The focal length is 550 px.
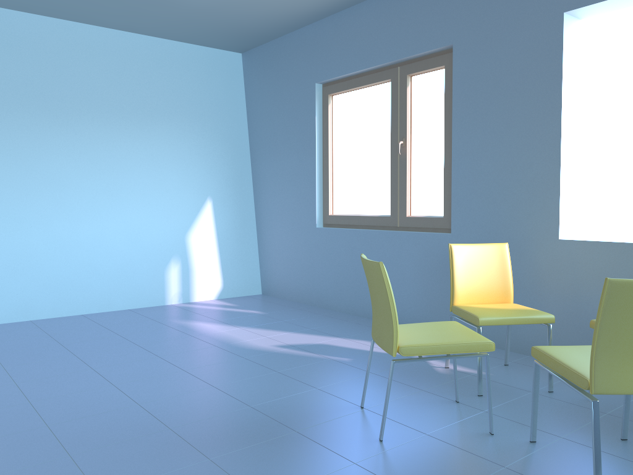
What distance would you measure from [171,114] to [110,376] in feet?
9.69

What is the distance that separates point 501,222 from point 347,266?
1502mm

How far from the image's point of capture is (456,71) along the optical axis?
3.63m

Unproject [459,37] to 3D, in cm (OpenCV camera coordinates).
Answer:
(94, -131, 360)

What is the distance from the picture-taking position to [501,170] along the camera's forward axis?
340 cm

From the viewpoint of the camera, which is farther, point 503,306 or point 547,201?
point 547,201

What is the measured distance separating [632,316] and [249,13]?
3891 millimetres

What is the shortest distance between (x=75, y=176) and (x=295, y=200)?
1906mm

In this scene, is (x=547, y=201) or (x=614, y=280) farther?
(x=547, y=201)

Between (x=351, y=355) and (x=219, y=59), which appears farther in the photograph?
(x=219, y=59)

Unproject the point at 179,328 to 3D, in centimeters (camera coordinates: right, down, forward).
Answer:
(-102, 68, 409)

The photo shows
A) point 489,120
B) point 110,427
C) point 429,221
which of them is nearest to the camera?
point 110,427

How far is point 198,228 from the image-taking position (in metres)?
5.27

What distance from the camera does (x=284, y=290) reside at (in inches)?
209

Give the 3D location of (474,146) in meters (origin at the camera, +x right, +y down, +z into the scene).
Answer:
(1.02, -0.59, 3.55)

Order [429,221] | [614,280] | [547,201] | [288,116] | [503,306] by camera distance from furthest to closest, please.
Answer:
[288,116]
[429,221]
[547,201]
[503,306]
[614,280]

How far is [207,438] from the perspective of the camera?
217 centimetres

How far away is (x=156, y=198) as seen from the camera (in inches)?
198

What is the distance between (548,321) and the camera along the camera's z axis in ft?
8.66

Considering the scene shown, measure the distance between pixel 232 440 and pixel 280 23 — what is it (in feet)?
12.4

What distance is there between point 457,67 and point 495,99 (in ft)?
1.25

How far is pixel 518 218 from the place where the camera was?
332cm

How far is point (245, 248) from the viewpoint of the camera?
5566 millimetres
